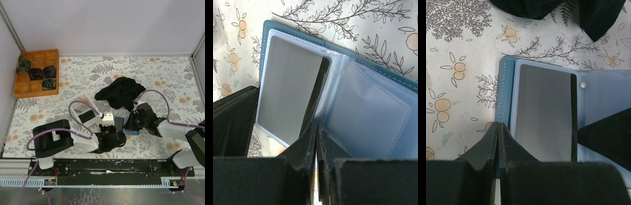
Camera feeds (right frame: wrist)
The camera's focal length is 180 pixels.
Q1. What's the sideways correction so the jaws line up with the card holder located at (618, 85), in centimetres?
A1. right by 10.2cm

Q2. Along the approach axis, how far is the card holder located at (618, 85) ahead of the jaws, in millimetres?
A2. approx. 31mm

